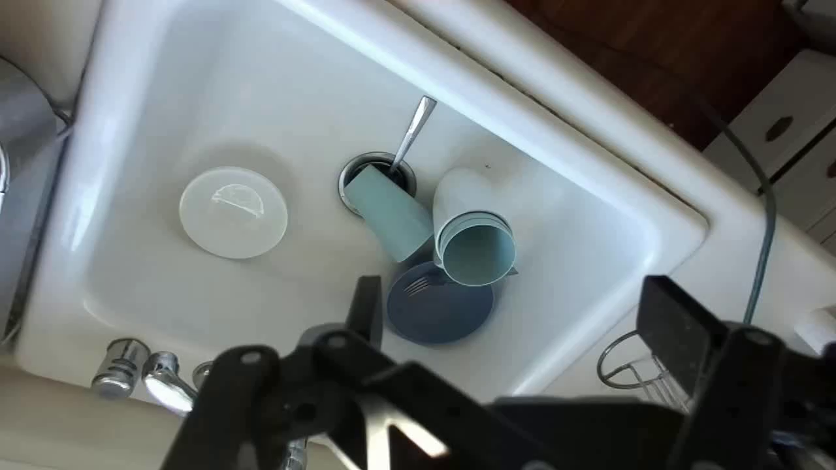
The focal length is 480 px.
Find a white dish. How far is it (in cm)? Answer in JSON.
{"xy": [234, 212], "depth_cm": 67.0}
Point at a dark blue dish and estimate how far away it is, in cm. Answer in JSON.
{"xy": [441, 311], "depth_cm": 80.8}
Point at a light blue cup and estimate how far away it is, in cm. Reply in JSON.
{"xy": [390, 212], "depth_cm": 65.7}
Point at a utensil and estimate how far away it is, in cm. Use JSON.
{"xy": [415, 126], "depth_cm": 64.7}
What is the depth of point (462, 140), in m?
0.670
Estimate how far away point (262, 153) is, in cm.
64.8
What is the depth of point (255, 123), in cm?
62.2
